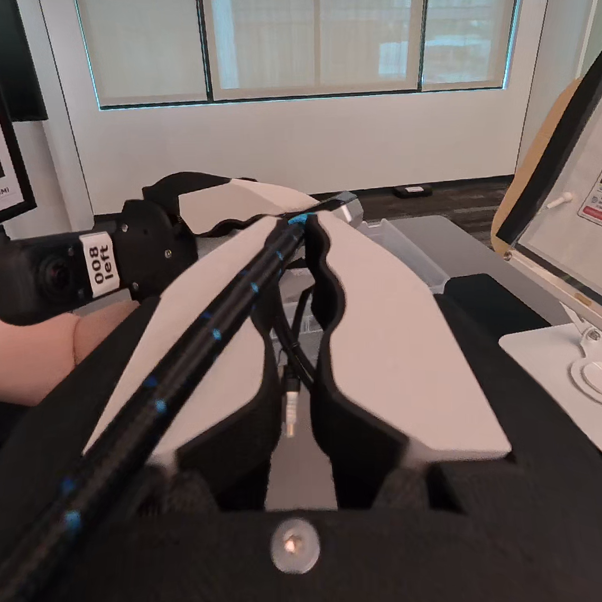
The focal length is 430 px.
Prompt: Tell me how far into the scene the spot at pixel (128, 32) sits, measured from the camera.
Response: approximately 96.3 in

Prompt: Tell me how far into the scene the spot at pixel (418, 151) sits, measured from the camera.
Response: approximately 126.7 in

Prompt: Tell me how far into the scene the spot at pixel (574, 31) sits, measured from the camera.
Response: approximately 105.0 in

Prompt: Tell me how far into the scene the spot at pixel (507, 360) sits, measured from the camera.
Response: approximately 3.2 in

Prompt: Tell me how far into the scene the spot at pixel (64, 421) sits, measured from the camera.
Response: approximately 2.8 in

